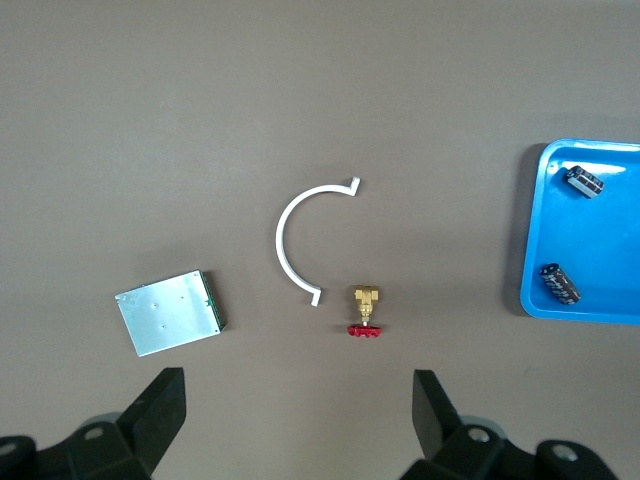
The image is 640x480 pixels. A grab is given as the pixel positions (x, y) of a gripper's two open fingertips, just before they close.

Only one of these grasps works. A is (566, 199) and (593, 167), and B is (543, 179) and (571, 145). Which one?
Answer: A

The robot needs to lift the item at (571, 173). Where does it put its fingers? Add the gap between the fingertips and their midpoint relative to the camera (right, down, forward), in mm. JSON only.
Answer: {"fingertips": [[562, 201], [594, 163]], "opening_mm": 72, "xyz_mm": [381, -92, 573]}

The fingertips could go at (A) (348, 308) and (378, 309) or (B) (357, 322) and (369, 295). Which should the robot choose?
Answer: A

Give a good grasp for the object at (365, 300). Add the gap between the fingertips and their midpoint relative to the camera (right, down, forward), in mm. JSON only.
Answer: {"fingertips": [[350, 307], [375, 309]], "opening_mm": 39, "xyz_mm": [61, 98, 592]}

